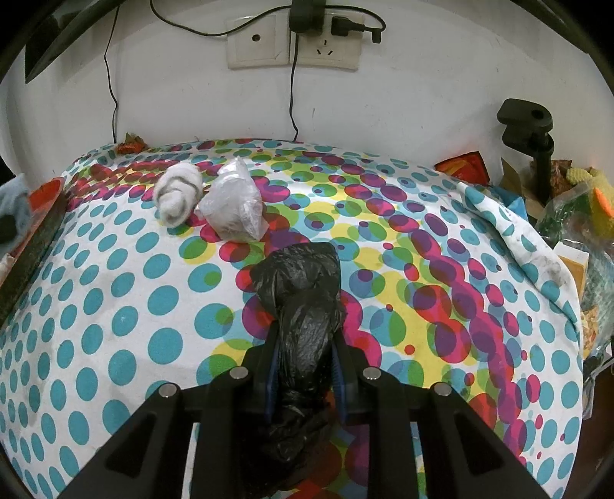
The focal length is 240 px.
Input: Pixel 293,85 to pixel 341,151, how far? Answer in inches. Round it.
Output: 4 inches
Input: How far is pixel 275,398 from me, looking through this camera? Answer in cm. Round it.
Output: 7 centimetres
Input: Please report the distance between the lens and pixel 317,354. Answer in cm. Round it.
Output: 9 centimetres
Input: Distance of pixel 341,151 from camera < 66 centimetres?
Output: yes
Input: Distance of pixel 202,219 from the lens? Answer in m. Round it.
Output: 0.19 metres
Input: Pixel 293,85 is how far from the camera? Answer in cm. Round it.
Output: 24 centimetres
